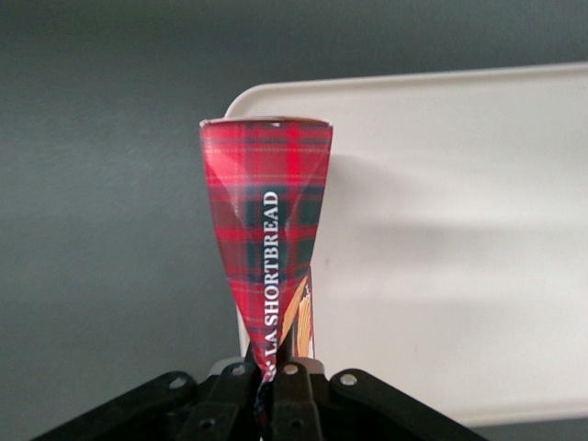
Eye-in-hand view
[request] Which is the far one, point [62, 209] or the red cookie box at [269, 234]? Answer in a sentence.
[reply] I think point [62, 209].
[request] Figure out whether point [295, 275] or point [82, 368] is nearer the camera. Answer in a sentence.
[reply] Point [295, 275] is closer.
[request] Find the depth of point [378, 26]. (in inches) Tell me briefly.
[reply] 9.9 inches, roughly.
[request] how far away is point [305, 62] from the camera in this shot
(in inches) Answer in a sentence.
[reply] That's 10.0 inches.
[request] Please tell me the depth of point [188, 353] as seen from the camera. (in inches) Tell me briefly.
[reply] Approximately 10.7 inches.
[request] distance camera point [155, 277]
(in inches) Tell me briefly.
[reply] Somewhere near 10.5 inches.
